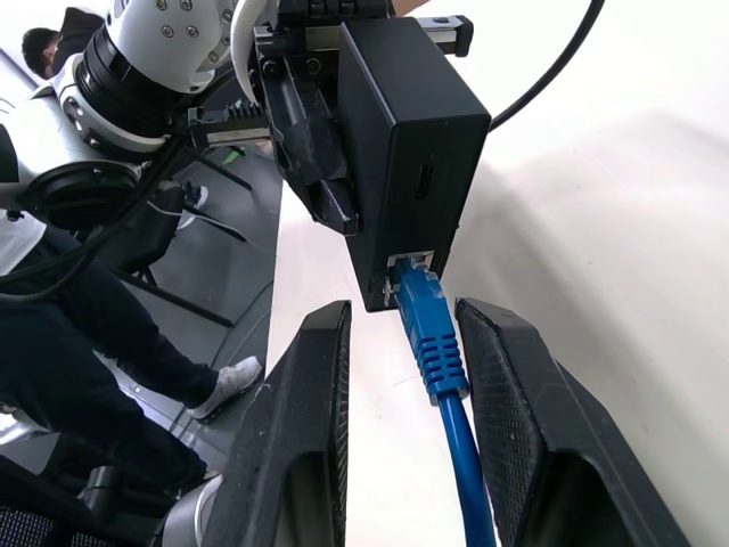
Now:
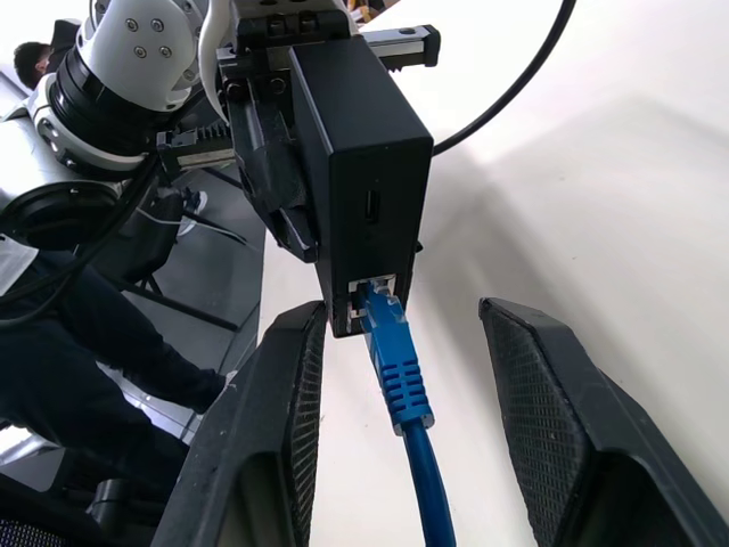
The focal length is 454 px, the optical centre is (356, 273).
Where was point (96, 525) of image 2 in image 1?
[87, 511]
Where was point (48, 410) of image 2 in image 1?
[41, 396]
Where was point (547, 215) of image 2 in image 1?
[564, 222]
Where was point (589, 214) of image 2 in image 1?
[606, 223]
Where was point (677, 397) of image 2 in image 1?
[690, 399]
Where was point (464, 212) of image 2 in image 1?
[481, 216]
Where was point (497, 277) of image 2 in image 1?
[513, 279]
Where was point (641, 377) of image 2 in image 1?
[655, 379]
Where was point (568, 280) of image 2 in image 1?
[585, 285]
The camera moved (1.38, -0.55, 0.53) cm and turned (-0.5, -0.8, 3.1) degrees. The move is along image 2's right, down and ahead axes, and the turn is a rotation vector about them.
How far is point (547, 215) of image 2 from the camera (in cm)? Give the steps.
Same point in image 1: (564, 222)
Lens distortion: small
With the camera's turn undone = (564, 222) rotated by (0.5, 0.8, -3.1) degrees = (569, 206)
Disparity in x = 569 - 547 = 22 px
Pixels from centre = 569 - 356 = 213 px
Depth = (focal length × move right - pixels from centre × move ahead) / disparity = (454 × 1.38 - 213 × 0.53) / 22 = (626.52 - 112.89) / 22 = 513.63 / 22 = 23.3 cm
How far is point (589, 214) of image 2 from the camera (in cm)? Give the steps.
Same point in image 1: (606, 223)
Lens distortion: small
With the camera's turn undone = (606, 223) rotated by (0.5, 0.8, -3.1) degrees = (611, 205)
Disparity in x = 611 - 589 = 22 px
Pixels from centre = 611 - 356 = 255 px
Depth = (focal length × move right - pixels from centre × move ahead) / disparity = (454 × 1.38 - 255 × 0.53) / 22 = (626.52 - 135.15) / 22 = 491.37 / 22 = 22.3 cm
